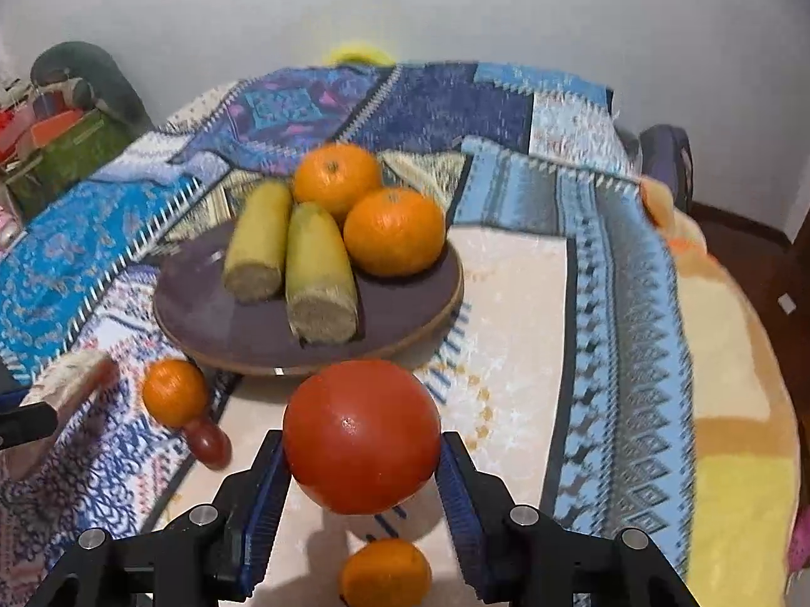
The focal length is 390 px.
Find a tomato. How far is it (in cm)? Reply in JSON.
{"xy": [362, 426], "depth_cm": 10.2}
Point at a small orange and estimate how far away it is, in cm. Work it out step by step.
Position in the image: (393, 232)
Endpoints: (343, 232), (445, 232)
Span in pixels = 445 - 343 = 102 px
True span ≈ 6.2 cm
Distance from the camera = focal length × true span / span in pixels = 390 × 6.2 / 102 = 23.7 cm
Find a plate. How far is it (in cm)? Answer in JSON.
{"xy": [223, 333], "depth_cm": 21.0}
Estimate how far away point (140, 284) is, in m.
0.26
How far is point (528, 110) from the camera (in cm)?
35.7
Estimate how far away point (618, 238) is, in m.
0.23
